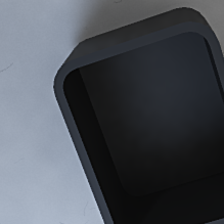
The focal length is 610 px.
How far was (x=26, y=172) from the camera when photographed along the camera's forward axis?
1.225ft

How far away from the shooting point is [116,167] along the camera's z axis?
36.5cm

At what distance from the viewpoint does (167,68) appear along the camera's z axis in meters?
0.347

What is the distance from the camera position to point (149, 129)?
357mm

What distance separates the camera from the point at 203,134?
0.356 m

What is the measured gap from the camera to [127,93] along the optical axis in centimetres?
35.2
